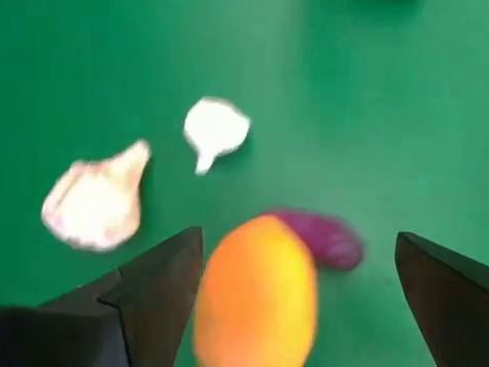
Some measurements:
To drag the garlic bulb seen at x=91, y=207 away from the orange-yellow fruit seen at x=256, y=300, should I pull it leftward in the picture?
yes

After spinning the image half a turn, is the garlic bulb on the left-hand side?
no

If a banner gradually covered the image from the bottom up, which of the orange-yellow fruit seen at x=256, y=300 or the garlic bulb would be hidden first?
the orange-yellow fruit

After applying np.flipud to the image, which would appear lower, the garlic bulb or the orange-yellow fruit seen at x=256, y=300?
the garlic bulb

